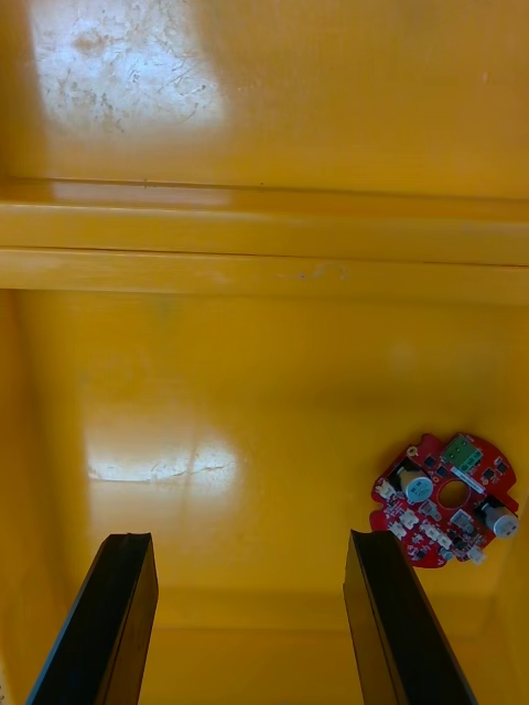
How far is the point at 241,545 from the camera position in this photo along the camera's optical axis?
0.928 ft

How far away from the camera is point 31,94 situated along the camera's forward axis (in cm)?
18.9

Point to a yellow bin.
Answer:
[265,362]

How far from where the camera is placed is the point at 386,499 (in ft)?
0.811

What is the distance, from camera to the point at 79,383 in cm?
24.0

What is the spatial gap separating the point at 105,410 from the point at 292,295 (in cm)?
14.4

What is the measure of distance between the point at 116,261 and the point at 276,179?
0.090 meters

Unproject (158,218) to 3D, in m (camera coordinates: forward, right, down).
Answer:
(0.147, -0.032, -0.042)

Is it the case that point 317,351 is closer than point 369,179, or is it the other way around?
point 369,179

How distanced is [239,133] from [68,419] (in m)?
0.179

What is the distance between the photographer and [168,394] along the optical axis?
0.242 m

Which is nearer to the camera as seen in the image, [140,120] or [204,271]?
[204,271]

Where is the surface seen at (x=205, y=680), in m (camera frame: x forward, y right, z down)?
(0.298, -0.034, 0.236)

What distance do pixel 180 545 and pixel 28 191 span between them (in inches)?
8.98

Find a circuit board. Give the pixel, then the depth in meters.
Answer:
(447, 499), 0.262 meters

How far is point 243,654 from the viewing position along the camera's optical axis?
307mm

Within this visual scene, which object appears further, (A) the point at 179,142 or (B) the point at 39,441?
(B) the point at 39,441

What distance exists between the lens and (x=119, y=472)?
0.859 feet

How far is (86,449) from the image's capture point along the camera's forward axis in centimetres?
25.6
